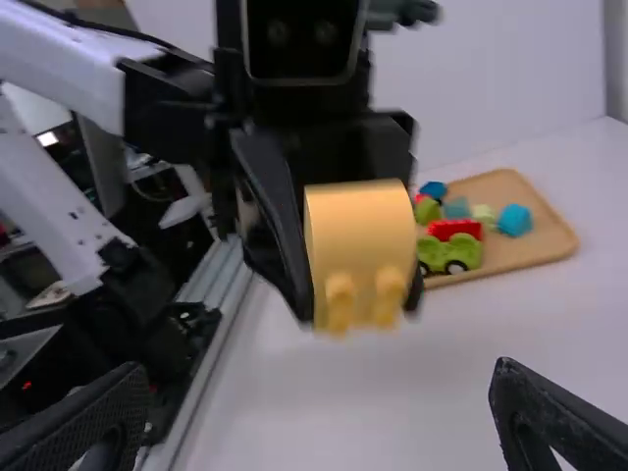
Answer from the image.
If an outpainting tool extended the scene outward past the car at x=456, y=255, away from the paler yellow block at x=360, y=226, which border would grow, left or right?
Answer:
right
Which edge of the image, left or right, should be trimmed inward to remove the paler yellow block at x=360, y=226 while keeping the car?
Answer:
left
